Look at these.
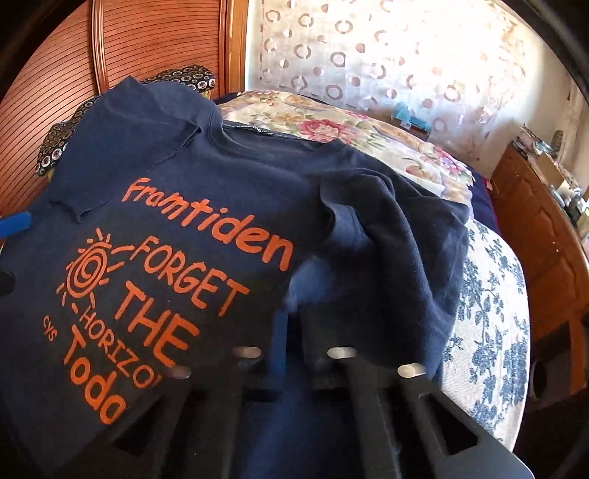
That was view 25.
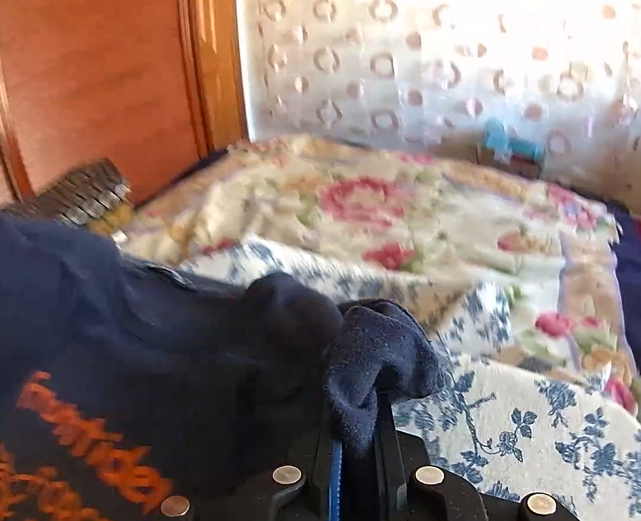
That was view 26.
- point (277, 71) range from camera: 2.03 meters.
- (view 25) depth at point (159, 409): 0.05 meters.
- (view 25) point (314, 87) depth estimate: 1.64 meters.
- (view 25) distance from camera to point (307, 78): 1.60 meters.
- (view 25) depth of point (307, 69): 1.53 meters.
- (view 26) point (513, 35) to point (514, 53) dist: 0.10 meters.
